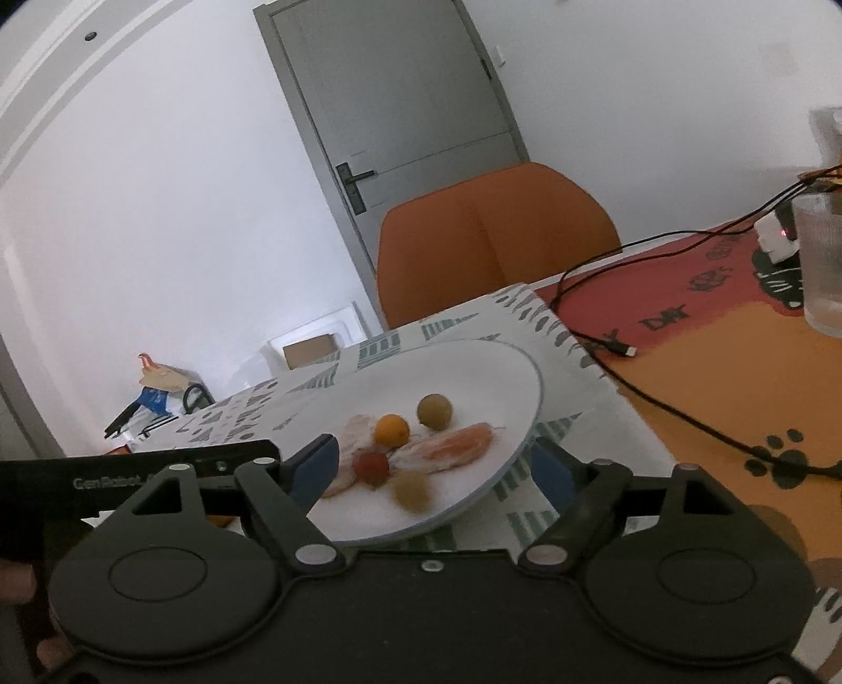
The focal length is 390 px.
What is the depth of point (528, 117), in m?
1.324
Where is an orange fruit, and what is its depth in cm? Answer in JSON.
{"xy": [391, 430], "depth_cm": 26.9}
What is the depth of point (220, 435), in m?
0.423
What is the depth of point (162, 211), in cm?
144.6
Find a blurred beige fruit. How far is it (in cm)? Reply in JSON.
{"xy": [412, 490], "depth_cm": 22.1}
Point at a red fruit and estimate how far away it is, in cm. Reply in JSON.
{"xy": [371, 467], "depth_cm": 23.7}
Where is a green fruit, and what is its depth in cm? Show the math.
Pixel: (434, 412)
Opposite edges: (416, 413), (452, 413)
Span in pixels = 452 − 416 = 36 px
Actual span ≈ 2.5 cm
Distance = focal length × actual span / span in pixels = 390 × 2.5 / 36 = 27.1 cm
